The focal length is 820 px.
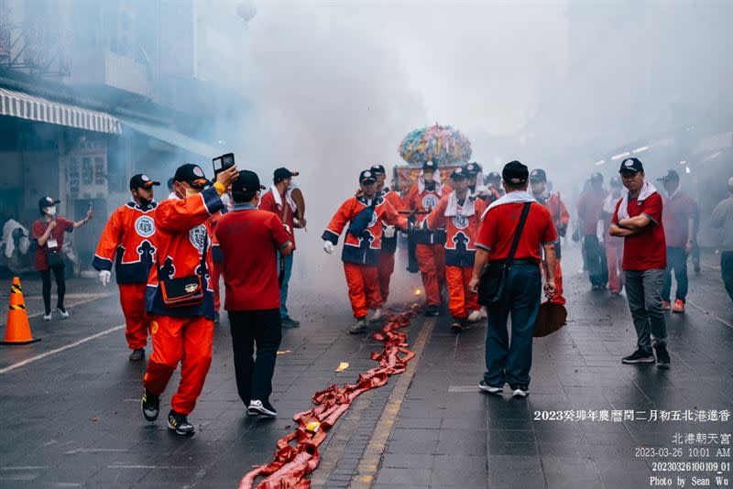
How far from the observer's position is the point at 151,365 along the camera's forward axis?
530 cm

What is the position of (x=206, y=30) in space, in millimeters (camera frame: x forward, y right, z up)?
(19188, -3734, 4997)

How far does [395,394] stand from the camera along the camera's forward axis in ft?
20.3

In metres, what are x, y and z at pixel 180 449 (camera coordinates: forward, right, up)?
(4.99, -1.13, -1.24)

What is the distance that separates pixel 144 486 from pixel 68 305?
899cm

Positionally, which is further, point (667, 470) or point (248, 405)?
point (248, 405)

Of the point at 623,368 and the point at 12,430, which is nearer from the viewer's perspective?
the point at 12,430

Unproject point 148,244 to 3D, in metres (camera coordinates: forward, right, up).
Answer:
(7.86, -2.08, 0.00)

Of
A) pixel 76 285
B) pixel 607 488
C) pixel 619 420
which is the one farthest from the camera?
pixel 76 285

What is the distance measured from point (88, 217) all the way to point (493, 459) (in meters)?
8.40

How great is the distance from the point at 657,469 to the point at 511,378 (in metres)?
1.79

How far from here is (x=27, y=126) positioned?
16906mm

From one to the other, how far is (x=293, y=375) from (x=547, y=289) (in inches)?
89.9

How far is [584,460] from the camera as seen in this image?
4547mm

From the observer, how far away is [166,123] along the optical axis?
814 inches

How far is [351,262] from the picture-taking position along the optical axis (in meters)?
9.51

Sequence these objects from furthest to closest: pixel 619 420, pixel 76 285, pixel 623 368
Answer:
pixel 76 285, pixel 623 368, pixel 619 420

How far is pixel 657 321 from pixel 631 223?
34.5 inches

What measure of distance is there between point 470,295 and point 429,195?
5.86 feet

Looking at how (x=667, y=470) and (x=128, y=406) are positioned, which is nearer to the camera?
(x=667, y=470)

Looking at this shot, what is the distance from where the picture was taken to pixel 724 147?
18.2m

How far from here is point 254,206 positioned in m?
5.75

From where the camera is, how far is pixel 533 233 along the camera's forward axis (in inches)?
244
